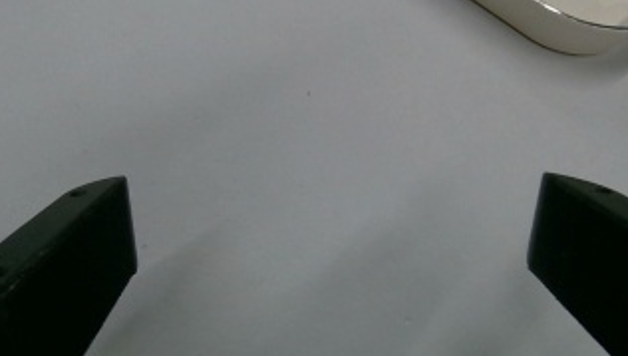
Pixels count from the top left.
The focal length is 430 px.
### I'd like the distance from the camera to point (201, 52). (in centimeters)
15.4 centimeters

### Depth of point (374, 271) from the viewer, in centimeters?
11.9 centimeters

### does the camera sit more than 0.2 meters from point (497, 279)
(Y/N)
N

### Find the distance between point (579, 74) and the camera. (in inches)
6.6 inches

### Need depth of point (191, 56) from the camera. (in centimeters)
15.3 centimeters

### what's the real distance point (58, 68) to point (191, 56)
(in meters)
0.046 meters

